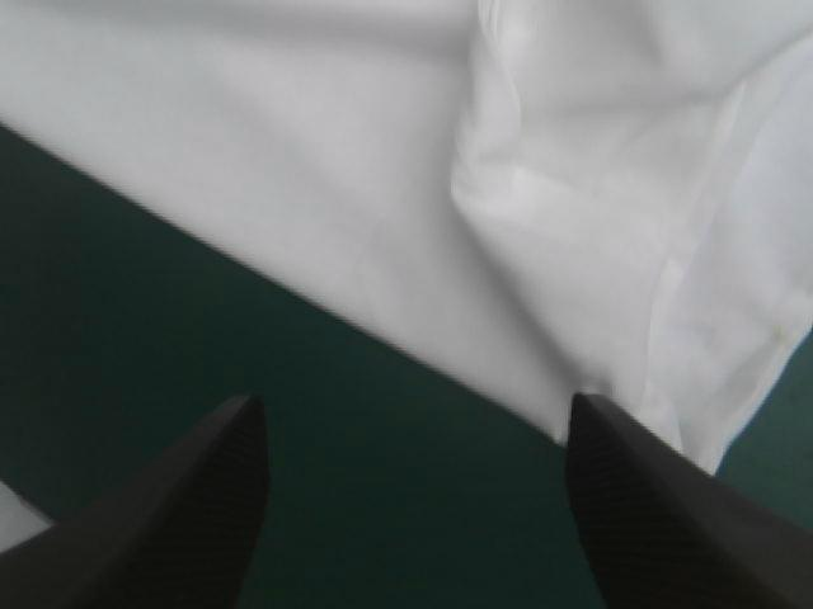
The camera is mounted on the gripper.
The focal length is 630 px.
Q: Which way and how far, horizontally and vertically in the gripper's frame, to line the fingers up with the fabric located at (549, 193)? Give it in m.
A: Go 0.049 metres right and 0.022 metres up.
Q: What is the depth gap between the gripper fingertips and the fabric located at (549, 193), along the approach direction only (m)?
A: 0.115 metres.
